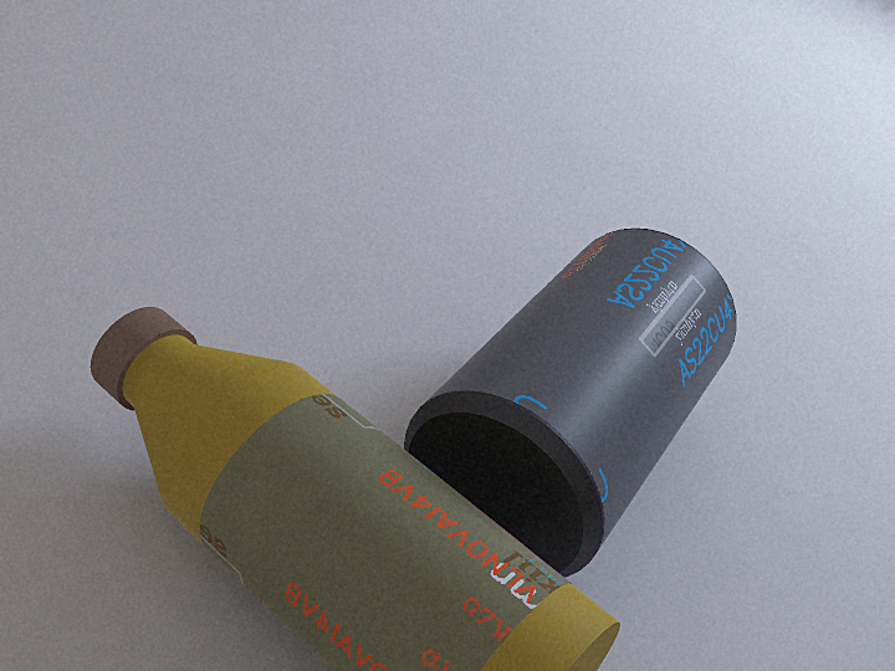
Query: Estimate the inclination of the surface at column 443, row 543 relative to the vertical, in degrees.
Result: 86 deg
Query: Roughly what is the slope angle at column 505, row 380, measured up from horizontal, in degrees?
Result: 19 deg
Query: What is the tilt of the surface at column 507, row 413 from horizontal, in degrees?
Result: 45 deg
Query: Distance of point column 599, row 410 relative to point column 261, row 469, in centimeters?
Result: 9.4 cm
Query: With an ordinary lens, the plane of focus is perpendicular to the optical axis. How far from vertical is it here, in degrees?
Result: 40 deg
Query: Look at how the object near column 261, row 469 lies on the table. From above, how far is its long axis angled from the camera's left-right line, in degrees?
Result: 41 deg
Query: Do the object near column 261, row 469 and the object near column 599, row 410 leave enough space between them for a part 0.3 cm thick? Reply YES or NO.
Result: YES
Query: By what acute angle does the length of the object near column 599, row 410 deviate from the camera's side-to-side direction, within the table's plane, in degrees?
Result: 58 deg
